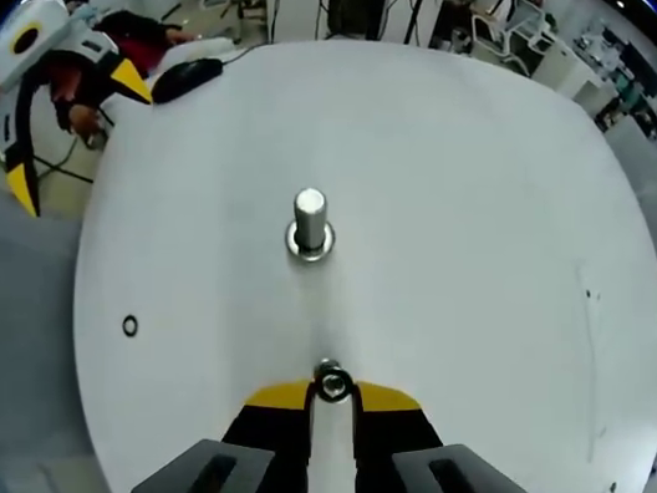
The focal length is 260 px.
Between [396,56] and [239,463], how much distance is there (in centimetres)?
48.2

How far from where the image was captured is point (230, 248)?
0.658 ft

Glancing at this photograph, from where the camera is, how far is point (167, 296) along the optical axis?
0.18 meters

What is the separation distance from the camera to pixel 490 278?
0.21 m

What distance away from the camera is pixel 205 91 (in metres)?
0.28

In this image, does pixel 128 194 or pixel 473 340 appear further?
pixel 128 194

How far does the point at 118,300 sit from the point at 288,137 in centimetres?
22.3

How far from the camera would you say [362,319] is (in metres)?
0.19

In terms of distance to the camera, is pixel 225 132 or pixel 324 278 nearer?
pixel 324 278

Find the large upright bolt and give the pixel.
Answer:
(311, 223)

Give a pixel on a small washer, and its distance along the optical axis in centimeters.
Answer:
[331, 381], 12.0 centimeters

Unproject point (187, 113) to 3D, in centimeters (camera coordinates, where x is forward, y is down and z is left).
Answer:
(26.0, -16.6, 16.9)

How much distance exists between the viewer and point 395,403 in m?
0.08

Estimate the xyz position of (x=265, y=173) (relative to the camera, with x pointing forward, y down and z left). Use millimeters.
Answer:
(229, -67, 56)

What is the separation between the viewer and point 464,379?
0.564 ft

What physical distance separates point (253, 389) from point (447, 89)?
17.08 inches

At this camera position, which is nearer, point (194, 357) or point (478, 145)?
point (194, 357)

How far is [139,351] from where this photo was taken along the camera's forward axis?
0.534 ft

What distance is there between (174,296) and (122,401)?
0.11m
